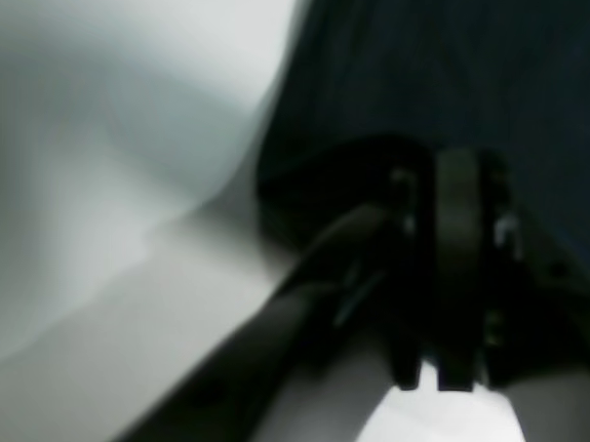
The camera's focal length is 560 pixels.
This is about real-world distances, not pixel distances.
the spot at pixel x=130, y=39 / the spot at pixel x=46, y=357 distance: 3.9 in
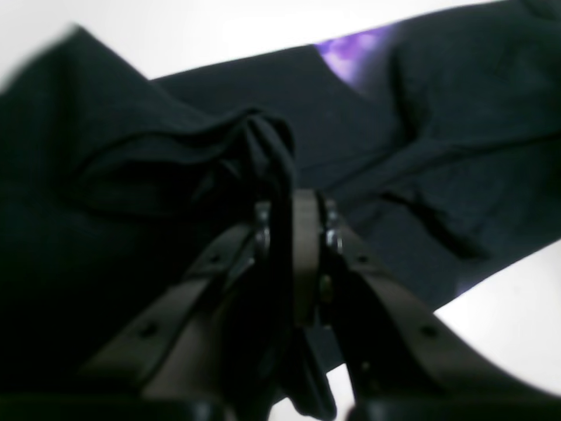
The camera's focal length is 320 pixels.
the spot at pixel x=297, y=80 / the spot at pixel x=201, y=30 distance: 2.5 in
